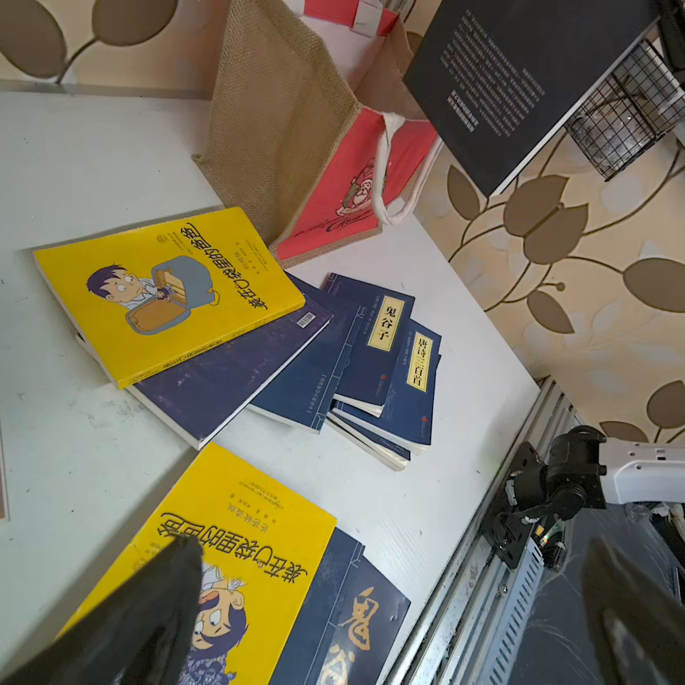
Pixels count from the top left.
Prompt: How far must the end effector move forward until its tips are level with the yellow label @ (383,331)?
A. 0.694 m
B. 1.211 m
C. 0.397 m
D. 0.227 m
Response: C

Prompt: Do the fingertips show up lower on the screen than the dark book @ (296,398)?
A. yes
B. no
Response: A

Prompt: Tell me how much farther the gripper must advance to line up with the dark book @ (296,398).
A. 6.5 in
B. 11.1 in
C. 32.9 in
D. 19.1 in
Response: B

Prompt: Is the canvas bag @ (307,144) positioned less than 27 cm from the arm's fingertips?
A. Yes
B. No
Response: B

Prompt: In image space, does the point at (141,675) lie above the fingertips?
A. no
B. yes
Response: A

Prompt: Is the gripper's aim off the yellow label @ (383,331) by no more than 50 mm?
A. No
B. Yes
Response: A

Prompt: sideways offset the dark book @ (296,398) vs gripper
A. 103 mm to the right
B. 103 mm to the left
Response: B

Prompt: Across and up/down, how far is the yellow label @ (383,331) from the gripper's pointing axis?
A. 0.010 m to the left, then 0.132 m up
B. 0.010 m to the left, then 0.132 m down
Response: B

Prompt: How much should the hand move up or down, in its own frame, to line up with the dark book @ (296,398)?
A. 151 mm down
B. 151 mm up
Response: A

